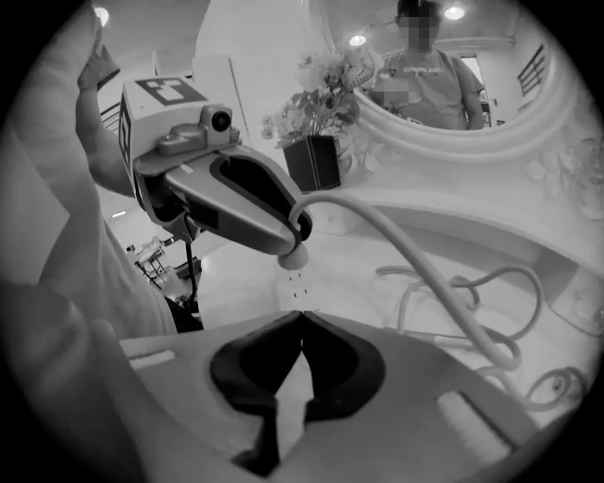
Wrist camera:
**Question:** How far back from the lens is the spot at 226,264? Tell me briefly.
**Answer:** Around 34.6 cm.

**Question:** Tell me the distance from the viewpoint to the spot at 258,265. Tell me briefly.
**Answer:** Depth: 30.2 cm.

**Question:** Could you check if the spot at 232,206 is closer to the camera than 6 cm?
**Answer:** no

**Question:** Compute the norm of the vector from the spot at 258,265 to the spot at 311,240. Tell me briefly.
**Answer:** Somewhere around 13.5 cm.

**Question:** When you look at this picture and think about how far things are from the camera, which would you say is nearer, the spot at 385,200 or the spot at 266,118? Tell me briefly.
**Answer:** Should be the spot at 385,200.

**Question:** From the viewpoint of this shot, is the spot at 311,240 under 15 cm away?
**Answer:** no

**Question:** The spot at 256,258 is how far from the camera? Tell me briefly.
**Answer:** Around 32.7 cm.

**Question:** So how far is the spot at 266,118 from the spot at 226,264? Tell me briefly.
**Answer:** About 46.7 cm.

